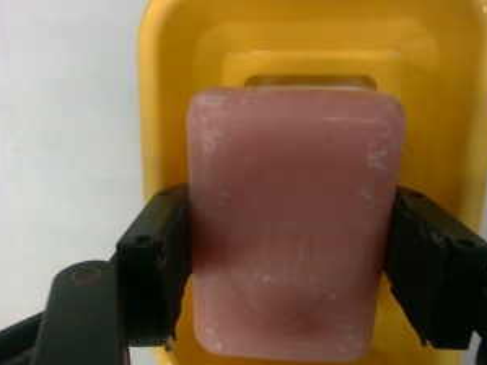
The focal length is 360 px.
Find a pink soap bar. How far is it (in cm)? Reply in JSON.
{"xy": [295, 149], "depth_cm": 7.4}
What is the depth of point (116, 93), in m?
0.137
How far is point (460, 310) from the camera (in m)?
0.067
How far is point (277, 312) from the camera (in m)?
0.085
